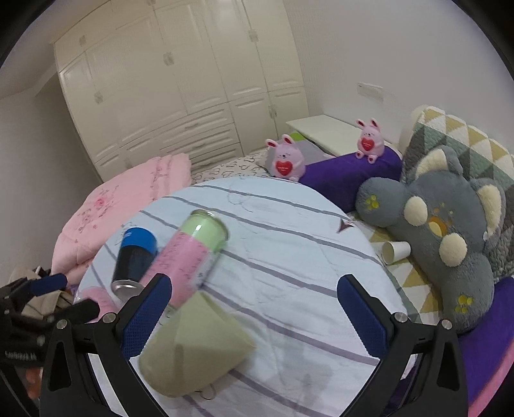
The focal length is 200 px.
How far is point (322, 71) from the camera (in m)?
1.21
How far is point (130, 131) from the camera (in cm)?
152.3
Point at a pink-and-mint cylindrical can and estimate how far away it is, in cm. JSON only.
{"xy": [193, 256], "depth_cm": 22.2}
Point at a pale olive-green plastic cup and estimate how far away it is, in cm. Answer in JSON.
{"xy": [195, 349], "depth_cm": 12.5}
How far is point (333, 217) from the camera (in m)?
0.28
